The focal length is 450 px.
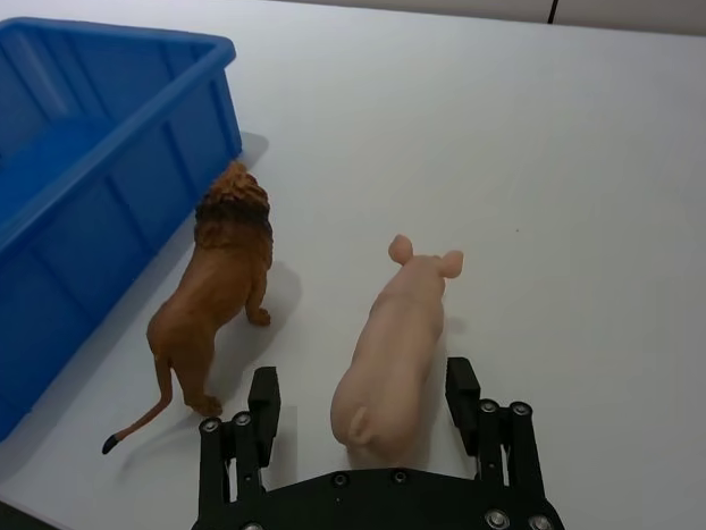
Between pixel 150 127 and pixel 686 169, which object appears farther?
pixel 686 169

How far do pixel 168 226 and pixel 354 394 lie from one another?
165 mm

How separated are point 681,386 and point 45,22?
42.3 centimetres

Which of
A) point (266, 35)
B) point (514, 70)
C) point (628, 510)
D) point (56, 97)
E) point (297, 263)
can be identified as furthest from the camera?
point (266, 35)

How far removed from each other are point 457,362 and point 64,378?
176 mm

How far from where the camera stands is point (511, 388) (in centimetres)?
19.2

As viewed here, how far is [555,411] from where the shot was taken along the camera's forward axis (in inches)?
7.30

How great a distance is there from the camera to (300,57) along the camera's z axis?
40.4cm

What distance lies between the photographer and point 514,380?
195 mm

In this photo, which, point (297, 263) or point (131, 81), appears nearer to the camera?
point (297, 263)

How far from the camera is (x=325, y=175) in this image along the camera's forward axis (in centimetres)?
29.3

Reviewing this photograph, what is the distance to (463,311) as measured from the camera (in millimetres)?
219

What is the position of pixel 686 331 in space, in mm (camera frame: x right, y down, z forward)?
(154, 31, 206)

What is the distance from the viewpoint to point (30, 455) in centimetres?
18.1

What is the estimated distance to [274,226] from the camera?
26.4 cm

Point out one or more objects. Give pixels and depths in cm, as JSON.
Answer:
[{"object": "pale pink pig doll", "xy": [403, 330], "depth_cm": 16.5}, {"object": "brown lion doll", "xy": [221, 285], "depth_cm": 17.4}, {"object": "blue box", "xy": [90, 182], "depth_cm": 18.9}, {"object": "white table", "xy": [580, 160], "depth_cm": 29.0}]

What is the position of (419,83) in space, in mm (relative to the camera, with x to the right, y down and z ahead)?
(54, -148, 363)

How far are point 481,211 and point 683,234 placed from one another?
10.8 cm
